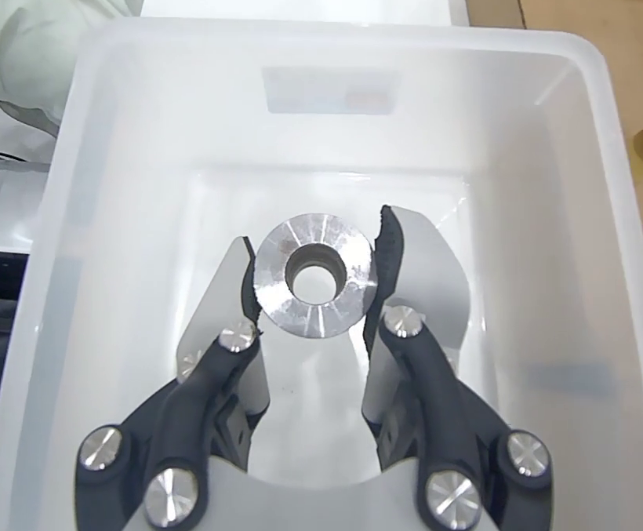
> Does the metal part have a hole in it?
Yes, there is a round hole through its centre.
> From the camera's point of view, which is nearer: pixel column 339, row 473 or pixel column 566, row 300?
pixel column 566, row 300
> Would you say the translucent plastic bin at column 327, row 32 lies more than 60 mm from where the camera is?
yes
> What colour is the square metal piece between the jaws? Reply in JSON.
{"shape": "round, not square", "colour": "silver"}
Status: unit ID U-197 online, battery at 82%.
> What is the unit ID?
The unit ID is U-197.
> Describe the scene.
A gripper with grey and black fingers reaches into a whitish translucent plastic bin. Between its fingertips is a shiny metal ring with a hole through the middle. Outside the bin, a pale greenish item shows at the upper left and a brown surface at the upper right.
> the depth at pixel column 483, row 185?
about 214 mm
